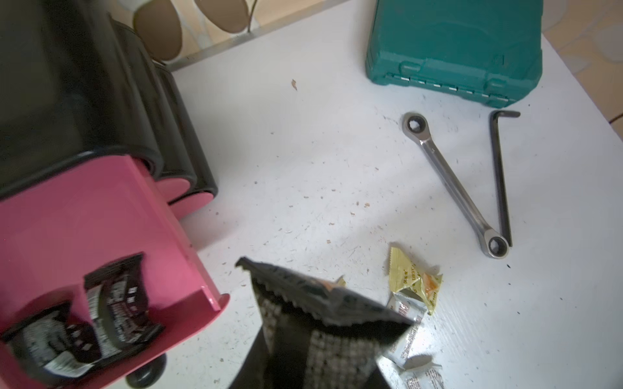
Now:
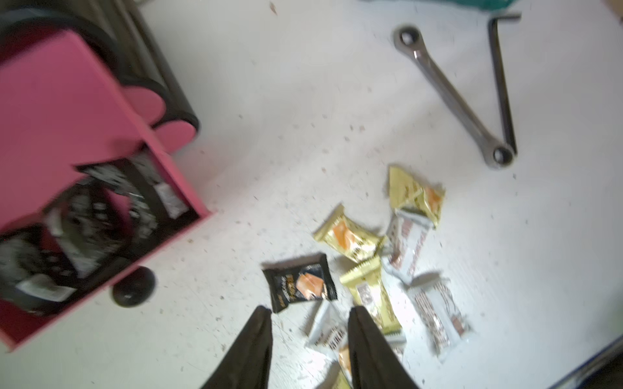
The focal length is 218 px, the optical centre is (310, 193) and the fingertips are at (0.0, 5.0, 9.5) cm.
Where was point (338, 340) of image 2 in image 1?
out of view
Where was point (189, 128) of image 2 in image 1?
[208, 196]
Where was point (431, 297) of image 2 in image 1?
[422, 383]
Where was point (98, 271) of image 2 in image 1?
[118, 354]
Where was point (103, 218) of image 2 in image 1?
[132, 301]
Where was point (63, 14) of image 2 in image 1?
[122, 146]
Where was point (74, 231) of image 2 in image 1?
[107, 318]
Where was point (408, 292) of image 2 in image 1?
[401, 374]
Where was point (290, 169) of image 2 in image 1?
[297, 238]
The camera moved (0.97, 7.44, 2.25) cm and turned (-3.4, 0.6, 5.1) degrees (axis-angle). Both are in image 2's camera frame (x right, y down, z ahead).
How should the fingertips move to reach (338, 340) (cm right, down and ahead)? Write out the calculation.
Same point in image 1: out of view, so can't triangulate
Depth ~ 25.1 cm
Right of the camera ~ 3.2 cm
Down from the camera ~ 15.9 cm
Offset = (right, down, depth) - fingertips = (3.2, 15.9, 25.1) - (0.0, 5.0, 9.5) = (3.2, 10.9, 15.6) cm
If I closed now, would that point be between the fingertips? no
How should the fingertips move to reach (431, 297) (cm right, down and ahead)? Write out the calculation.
Same point in image 1: (422, 383)
Lens distortion: small, but non-square pixels can throw off triangulation
Depth ~ 25.9 cm
Right of the camera ~ 14.4 cm
Down from the camera ~ 11.6 cm
Offset = (right, down, depth) - fingertips = (14.4, 11.6, 25.9) - (0.0, 5.0, 9.5) = (14.4, 6.6, 16.4) cm
If I closed now, would that point be between the fingertips? no
